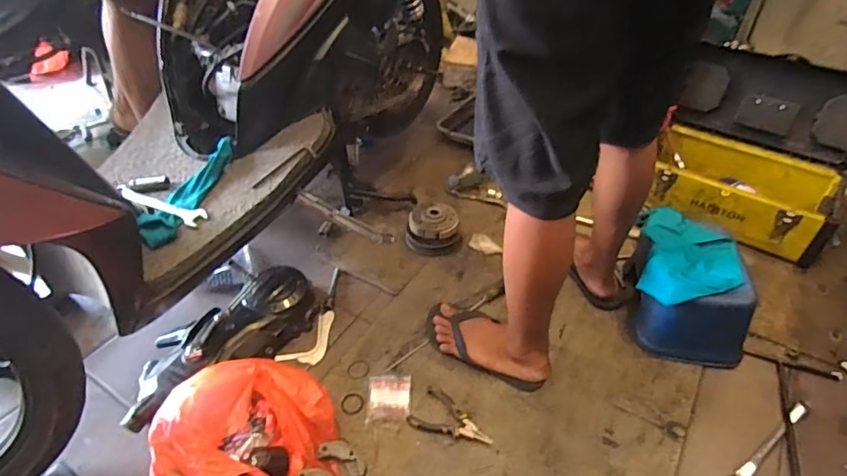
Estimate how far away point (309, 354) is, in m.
1.05
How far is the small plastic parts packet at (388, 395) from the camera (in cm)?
93.5
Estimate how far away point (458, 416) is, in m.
0.90
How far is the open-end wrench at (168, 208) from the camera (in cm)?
93.4
